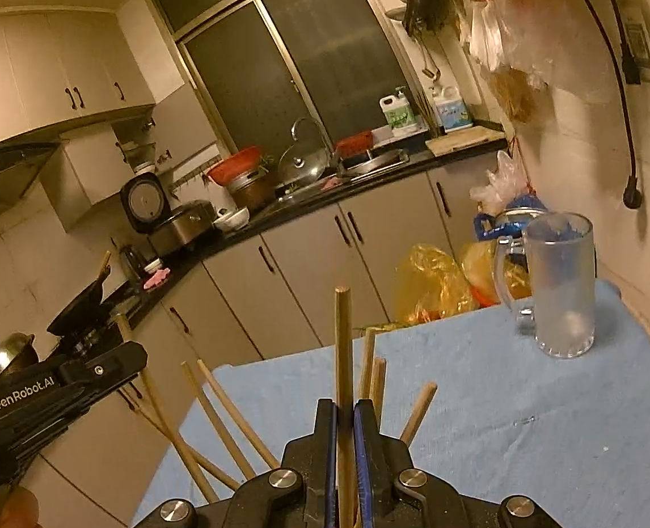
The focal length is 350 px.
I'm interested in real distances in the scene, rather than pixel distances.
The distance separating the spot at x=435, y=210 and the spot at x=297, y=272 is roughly 2 feet.
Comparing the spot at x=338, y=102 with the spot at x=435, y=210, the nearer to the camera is the spot at x=435, y=210.
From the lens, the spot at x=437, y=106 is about 5 feet away.
